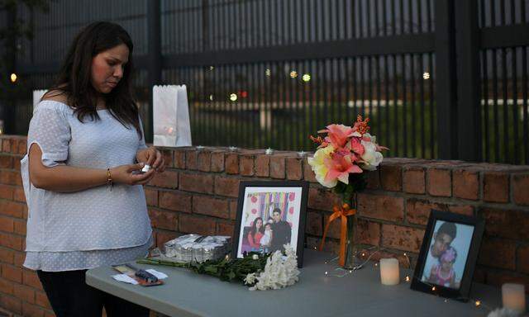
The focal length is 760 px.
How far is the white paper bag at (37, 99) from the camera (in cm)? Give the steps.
Edges: (47, 89), (33, 109)
Real span ≈ 13.9 cm
Span in pixels = √((47 − 33)² + (109 − 89)²) = 24 px
Depth = focal length × real span ÷ span in pixels = 760 × 13.9 ÷ 24 = 440.2 cm
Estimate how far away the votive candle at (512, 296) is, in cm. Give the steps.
Edges: (518, 283), (518, 313)
Real span ≈ 7.6 cm
Span in pixels = 313 − 283 = 30 px
Depth = focal length × real span ÷ span in pixels = 760 × 7.6 ÷ 30 = 192.5 cm
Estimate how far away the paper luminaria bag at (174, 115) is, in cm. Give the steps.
Edges: (171, 84), (172, 146)
Real span ≈ 28.3 cm
Span in pixels = √((172 − 171)² + (146 − 84)²) = 62 px
Depth = focal length × real span ÷ span in pixels = 760 × 28.3 ÷ 62 = 346.9 cm
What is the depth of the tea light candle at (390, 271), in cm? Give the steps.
Edges: (389, 258), (389, 285)
Real span ≈ 8.2 cm
Span in pixels = 285 − 258 = 27 px
Depth = focal length × real span ÷ span in pixels = 760 × 8.2 ÷ 27 = 230.8 cm
